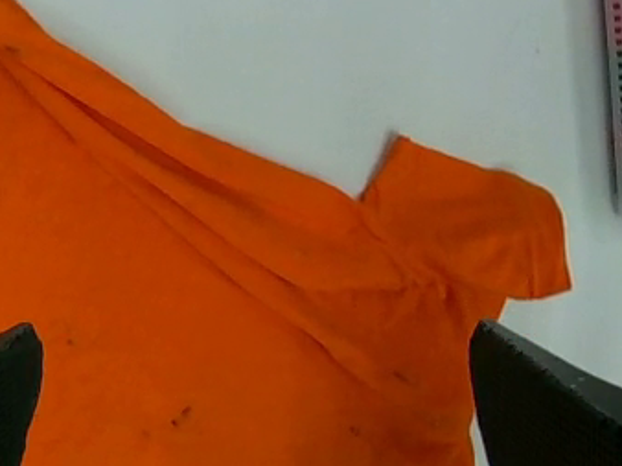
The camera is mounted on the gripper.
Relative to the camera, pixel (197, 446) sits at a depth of 47 centimetres.
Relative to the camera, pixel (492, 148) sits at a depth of 62 centimetres.
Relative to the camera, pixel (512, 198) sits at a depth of 61 centimetres.
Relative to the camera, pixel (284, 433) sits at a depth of 51 centimetres.
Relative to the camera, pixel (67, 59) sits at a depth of 39 centimetres.
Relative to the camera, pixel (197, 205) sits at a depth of 45 centimetres.
